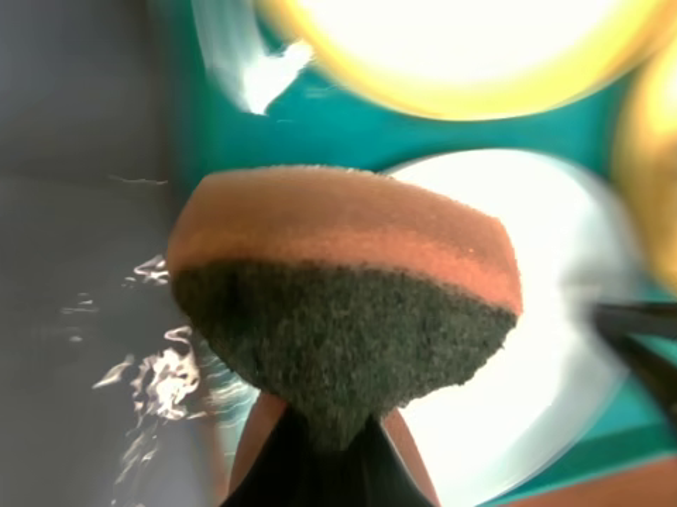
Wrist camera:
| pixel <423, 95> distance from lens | 0.179 m |
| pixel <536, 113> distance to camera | 0.196 m |
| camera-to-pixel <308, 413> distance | 0.074 m |
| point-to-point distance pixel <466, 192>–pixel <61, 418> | 0.194 m |
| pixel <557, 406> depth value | 0.257 m |
